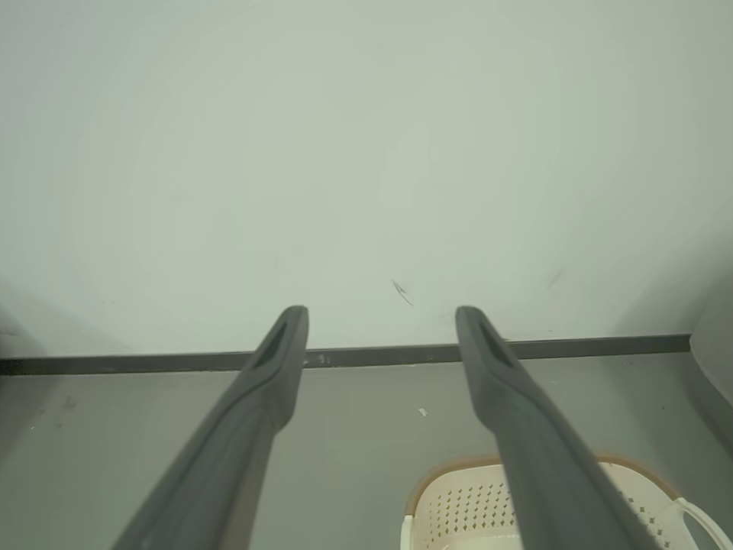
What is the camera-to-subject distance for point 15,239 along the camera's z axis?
1.889 ft

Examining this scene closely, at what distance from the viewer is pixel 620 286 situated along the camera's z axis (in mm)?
590

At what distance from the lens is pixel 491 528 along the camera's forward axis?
441mm

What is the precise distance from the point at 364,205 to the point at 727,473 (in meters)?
0.65

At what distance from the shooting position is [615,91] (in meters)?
0.42

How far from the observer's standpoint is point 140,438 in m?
0.60

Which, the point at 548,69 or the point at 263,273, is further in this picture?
the point at 263,273

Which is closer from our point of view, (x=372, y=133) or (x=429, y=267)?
(x=372, y=133)

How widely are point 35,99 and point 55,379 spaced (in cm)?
50.8

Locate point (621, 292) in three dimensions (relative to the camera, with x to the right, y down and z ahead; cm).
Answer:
(42.5, 2.9, 59.6)

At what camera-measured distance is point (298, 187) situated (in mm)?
513

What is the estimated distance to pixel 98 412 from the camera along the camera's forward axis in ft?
2.10

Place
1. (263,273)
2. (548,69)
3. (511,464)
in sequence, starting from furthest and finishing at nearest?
(263,273), (548,69), (511,464)

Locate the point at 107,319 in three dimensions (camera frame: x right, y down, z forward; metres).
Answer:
(-0.453, 0.078, 0.669)

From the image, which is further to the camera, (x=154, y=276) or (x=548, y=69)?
(x=154, y=276)

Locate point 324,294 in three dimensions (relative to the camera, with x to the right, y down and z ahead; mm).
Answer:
(-68, 32, 619)

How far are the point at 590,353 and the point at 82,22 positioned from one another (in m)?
0.89

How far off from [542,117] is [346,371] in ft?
1.68

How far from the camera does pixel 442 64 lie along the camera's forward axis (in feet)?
1.36

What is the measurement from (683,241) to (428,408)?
1.566ft

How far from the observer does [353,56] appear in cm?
41.7

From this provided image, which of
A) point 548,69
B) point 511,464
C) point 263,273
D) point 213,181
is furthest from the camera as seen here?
point 263,273

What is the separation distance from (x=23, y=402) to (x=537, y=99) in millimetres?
943
